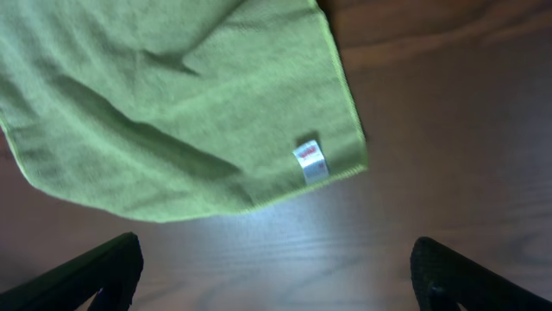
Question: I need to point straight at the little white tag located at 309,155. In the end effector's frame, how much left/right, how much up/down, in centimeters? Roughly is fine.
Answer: 3 cm to the right, then 3 cm down

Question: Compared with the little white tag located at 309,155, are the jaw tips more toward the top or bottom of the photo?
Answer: bottom

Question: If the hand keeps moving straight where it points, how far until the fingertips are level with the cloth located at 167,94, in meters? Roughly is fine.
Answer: ~0.16 m

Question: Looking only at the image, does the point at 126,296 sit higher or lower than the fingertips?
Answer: lower

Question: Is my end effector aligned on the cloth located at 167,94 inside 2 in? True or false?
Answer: false

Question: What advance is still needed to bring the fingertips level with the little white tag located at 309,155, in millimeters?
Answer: ~147 mm

